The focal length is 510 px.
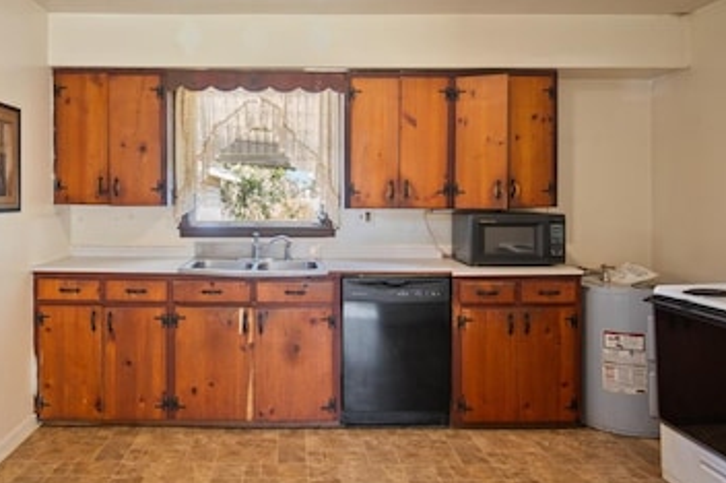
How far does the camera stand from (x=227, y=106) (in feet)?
11.1

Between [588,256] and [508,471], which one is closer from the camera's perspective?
[508,471]

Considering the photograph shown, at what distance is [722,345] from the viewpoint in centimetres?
245

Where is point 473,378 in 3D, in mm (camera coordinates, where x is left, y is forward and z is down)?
(-623, 3296, 807)

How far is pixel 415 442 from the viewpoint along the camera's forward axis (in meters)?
3.10

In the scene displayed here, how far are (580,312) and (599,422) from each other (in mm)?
646

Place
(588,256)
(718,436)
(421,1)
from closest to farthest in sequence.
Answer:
(718,436) < (421,1) < (588,256)

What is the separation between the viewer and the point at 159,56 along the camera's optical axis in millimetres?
3082

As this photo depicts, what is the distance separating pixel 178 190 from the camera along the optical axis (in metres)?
3.36

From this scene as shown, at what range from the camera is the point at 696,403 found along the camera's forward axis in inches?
104

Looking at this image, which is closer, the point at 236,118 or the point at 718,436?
the point at 718,436

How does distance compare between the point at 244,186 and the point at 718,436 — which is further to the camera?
the point at 244,186

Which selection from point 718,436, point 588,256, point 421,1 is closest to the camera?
point 718,436

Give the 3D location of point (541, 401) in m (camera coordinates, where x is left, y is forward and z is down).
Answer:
(-1.03, 3.37, 0.94)

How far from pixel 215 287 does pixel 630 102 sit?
126 inches

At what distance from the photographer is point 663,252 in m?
3.93

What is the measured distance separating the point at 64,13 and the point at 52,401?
7.97 feet

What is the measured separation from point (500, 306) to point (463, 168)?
89cm

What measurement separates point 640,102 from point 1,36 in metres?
4.16

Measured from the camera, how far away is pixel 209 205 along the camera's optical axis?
11.7 ft

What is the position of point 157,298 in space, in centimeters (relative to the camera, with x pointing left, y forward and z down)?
(126, 298, 34)

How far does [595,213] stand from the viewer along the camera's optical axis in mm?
3999

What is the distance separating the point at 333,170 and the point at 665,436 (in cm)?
233
